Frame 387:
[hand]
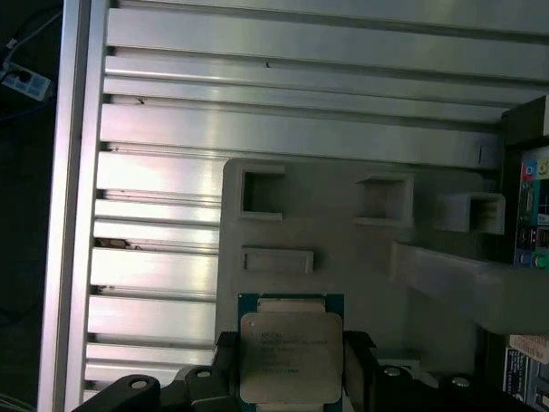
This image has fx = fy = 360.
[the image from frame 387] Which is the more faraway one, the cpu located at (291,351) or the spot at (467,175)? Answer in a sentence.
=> That's the spot at (467,175).
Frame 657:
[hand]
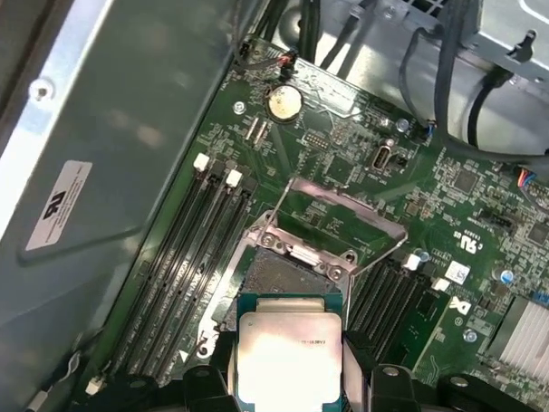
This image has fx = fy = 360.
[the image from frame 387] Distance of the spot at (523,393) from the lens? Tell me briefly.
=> Roughly 28.7 centimeters from the viewpoint.
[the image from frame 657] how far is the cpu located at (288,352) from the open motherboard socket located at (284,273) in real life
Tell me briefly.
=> ~7.6 centimeters
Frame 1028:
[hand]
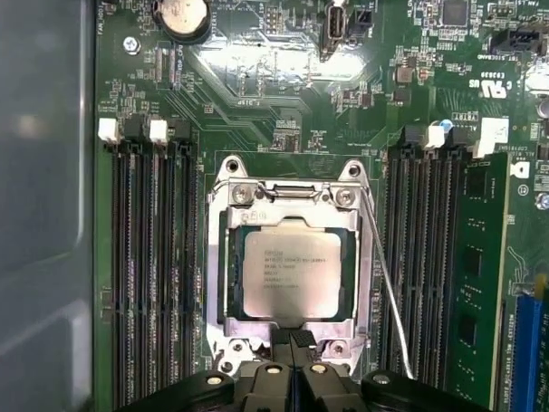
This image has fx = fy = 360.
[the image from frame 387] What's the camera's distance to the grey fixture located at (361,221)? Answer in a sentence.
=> The depth is 27.2 centimeters.
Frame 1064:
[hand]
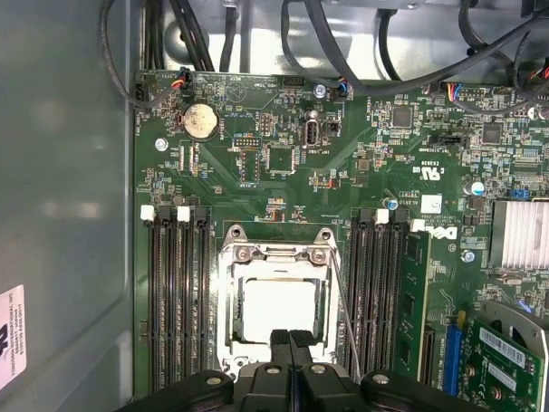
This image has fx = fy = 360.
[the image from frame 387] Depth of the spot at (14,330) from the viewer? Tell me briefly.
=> Close to 108.3 centimeters.
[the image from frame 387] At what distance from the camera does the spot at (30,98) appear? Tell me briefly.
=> Somewhere near 106.9 centimeters.
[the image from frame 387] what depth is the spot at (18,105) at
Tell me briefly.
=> Approximately 106.8 centimeters.
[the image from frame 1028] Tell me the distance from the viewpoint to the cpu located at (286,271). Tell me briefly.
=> About 16.1 centimeters from the camera.
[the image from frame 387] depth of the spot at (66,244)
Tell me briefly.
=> About 29.0 centimeters.
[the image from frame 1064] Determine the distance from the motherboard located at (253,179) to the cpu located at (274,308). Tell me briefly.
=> ~8.1 centimeters
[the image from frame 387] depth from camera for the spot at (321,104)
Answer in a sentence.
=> It's 30.0 centimeters away.
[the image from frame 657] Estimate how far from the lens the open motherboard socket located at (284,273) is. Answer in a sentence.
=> The depth is 22.1 centimeters.
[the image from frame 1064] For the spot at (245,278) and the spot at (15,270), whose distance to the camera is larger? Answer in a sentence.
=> The spot at (245,278) is further away.
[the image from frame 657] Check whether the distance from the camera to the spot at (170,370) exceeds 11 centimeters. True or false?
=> True.
